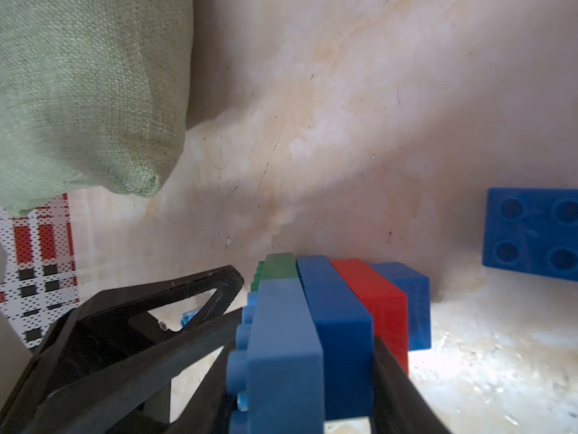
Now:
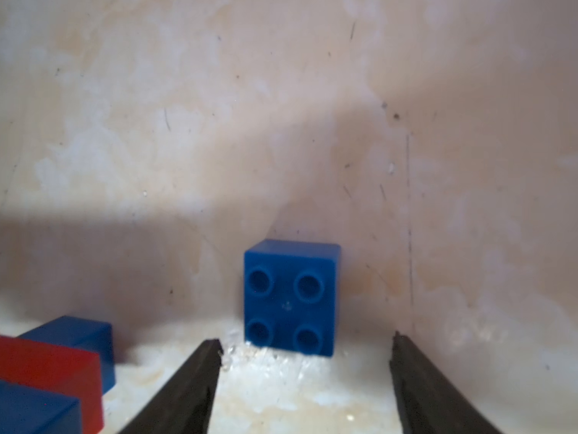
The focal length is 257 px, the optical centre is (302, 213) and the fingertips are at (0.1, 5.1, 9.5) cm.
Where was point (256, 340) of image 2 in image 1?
[497, 263]
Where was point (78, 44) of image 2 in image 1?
[329, 55]
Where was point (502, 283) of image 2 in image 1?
out of view
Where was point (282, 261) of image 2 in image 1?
[533, 193]
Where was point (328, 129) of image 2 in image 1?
[571, 82]
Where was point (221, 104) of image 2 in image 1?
[450, 78]
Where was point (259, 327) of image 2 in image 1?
[508, 247]
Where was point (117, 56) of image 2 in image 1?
[359, 58]
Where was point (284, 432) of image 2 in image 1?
[499, 366]
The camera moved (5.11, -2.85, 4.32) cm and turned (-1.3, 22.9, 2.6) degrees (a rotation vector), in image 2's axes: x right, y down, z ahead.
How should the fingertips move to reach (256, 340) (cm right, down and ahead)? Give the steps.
Match in image 1: (497, 263)
Lens distortion: small
With the camera's turn undone = (497, 263) rotated by (1.3, -22.9, -2.6) degrees = (369, 243)
Shift in x = 369 - 256 = 113 px
Pixels from centre = 369 - 302 = 67 px
Depth = (focal length × move right - pixels from centre × move ahead) / shift = (257 × 5.11 - 67 × 4.32) / 113 = (1313.27 - 289.44) / 113 = 1023.83 / 113 = 9.1 cm
Right of the camera ≈ -1.6 cm
Down from the camera ≈ 4.1 cm
From the fingertips = (right, down, depth) - fingertips = (-1.6, 4.1, 9.1) - (0.1, 5.1, 9.5) = (-1.7, -1.0, -0.4) cm
Between the fingers? maybe
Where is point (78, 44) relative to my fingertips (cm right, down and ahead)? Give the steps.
Match in image 1: (329, 55)
Lens distortion: small
With the camera's turn undone = (329, 55) rotated by (1.3, -22.9, -2.6) degrees = (216, 41)
Shift in x = 216 - 78 = 138 px
Pixels from centre = 216 - 302 = -86 px
Depth = (focal length × move right - pixels from centre × move ahead) / shift = (257 × 5.11 - (-86) × 4.32) / 138 = (1313.27 - (-371.52)) / 138 = 1684.79 / 138 = 12.2 cm
Right of the camera ≈ -10.7 cm
Down from the camera ≈ -7.5 cm
From the fingertips = (right, down, depth) - fingertips = (-10.7, -7.5, 12.2) - (0.1, 5.1, 9.5) = (-10.8, -12.6, 2.7) cm
Between the fingers? no
